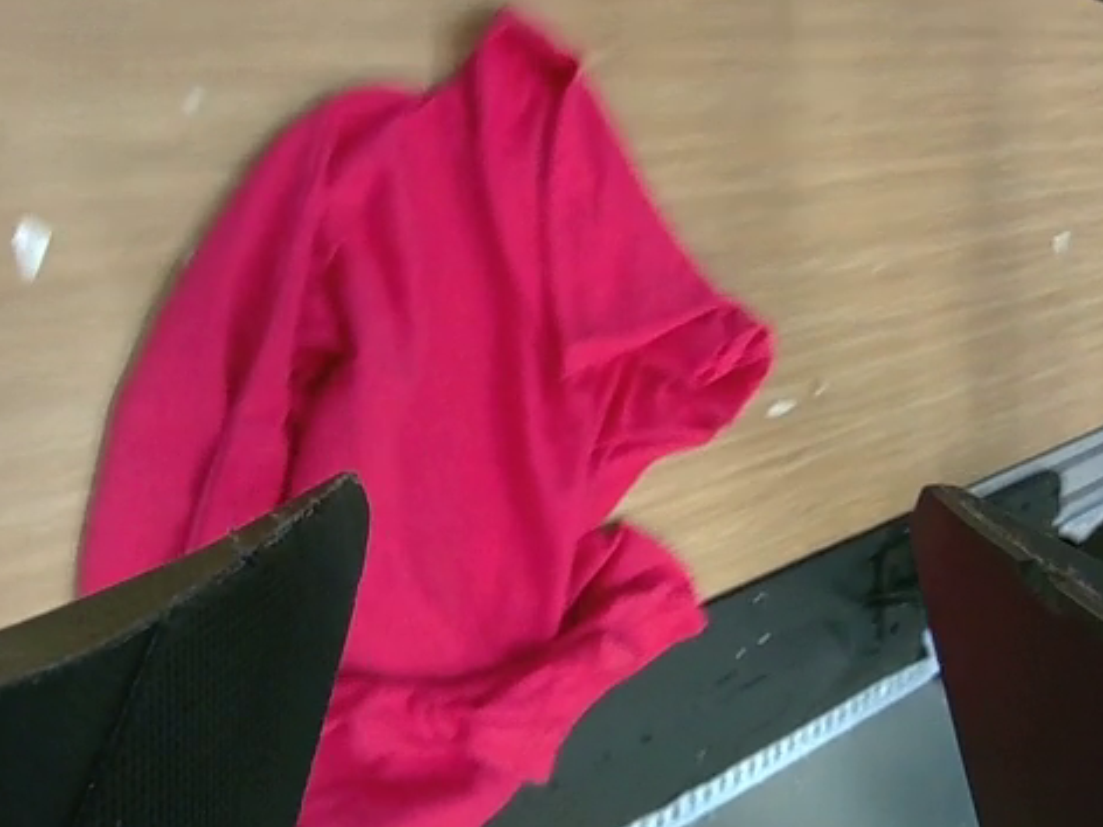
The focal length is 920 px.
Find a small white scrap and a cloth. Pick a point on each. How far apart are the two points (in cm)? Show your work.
Small white scrap: at (29, 239), depth ≈ 28.9 cm
Cloth: at (440, 300), depth ≈ 36.2 cm
Offset in the image plane ≈ 11.4 cm
Depth offset = 36.2 − 28.9 = 7.3 cm
Straight-line distance = √(offset in the image plane² + depth offset²) = √(11.4² + 7.3²) = 13.5 cm
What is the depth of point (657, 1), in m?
0.410
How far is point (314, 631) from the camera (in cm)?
12.3
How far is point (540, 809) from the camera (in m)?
0.446
